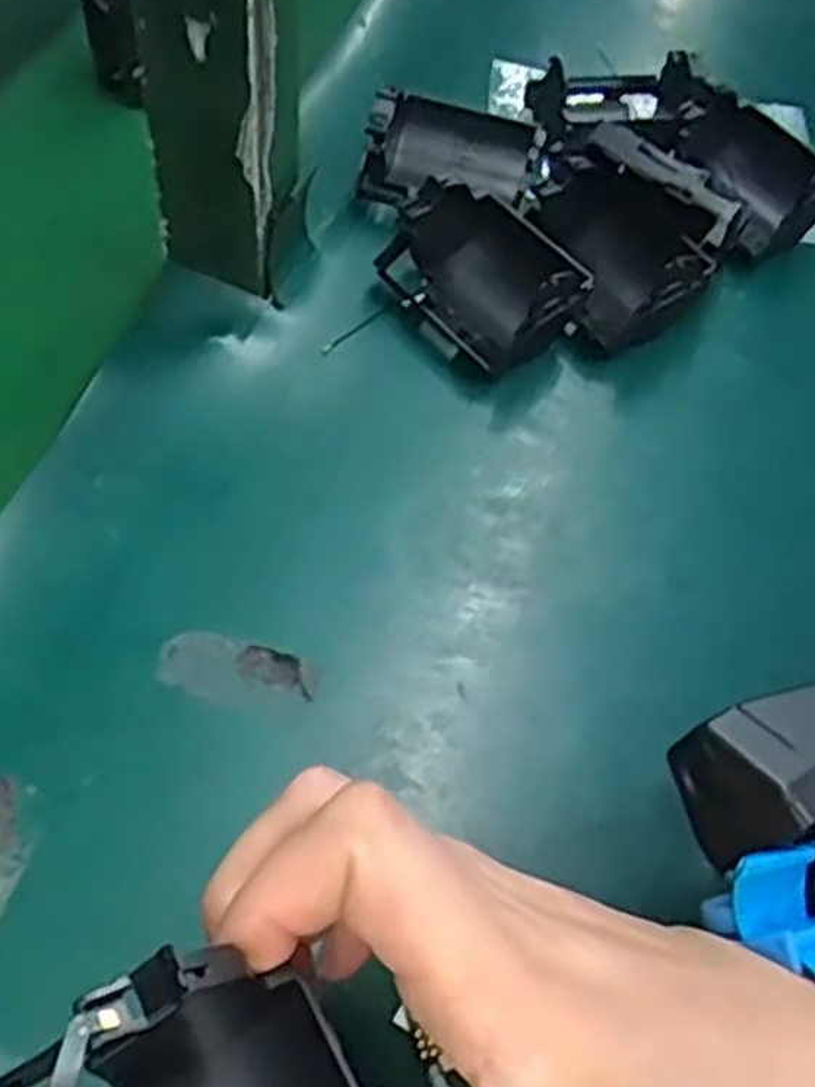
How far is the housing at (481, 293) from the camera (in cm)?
39.7
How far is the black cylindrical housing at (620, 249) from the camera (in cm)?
40.4
